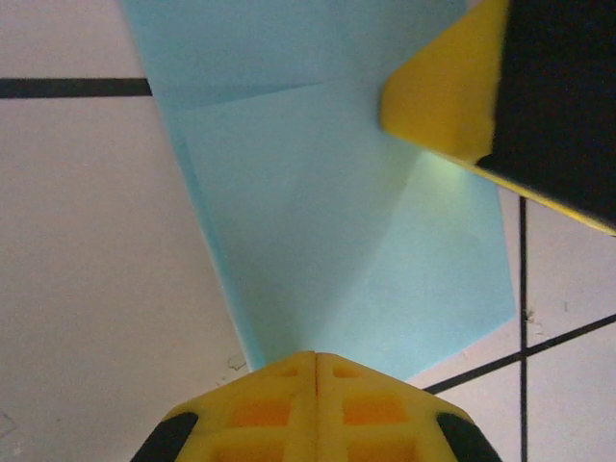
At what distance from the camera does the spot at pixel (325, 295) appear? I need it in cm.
10.9 cm
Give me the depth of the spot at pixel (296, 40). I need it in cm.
9.7 cm
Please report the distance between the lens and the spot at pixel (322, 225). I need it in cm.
10.6 cm
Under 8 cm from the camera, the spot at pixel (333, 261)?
no
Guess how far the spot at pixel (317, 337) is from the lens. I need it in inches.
4.3 in
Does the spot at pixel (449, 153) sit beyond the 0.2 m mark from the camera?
no
